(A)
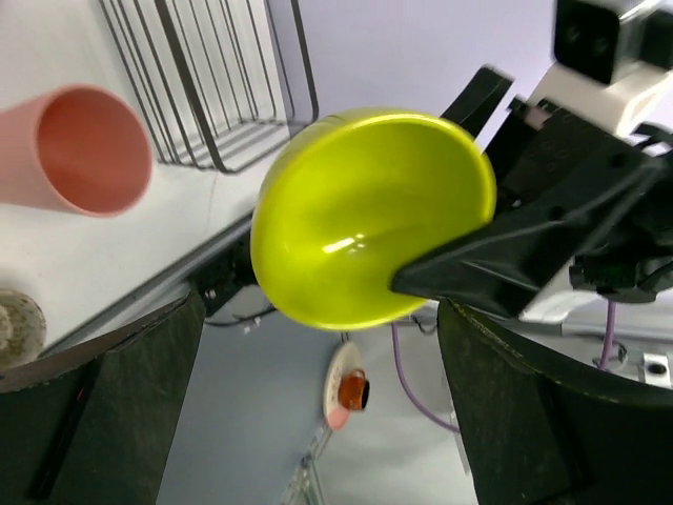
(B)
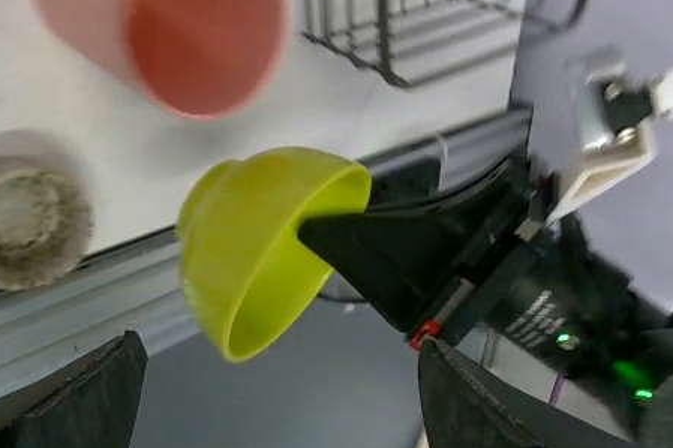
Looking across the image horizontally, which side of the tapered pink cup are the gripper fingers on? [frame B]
Right
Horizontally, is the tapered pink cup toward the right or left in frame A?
Left
